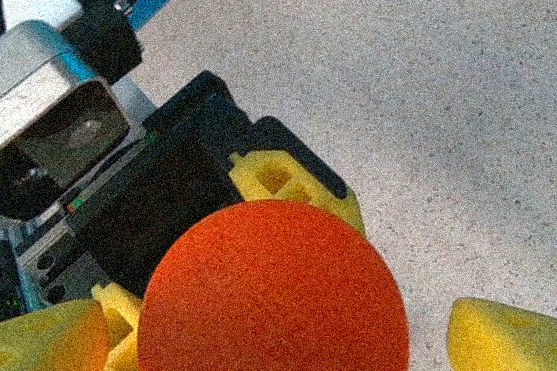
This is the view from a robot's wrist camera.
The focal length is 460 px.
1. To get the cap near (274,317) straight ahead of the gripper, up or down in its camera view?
Up.
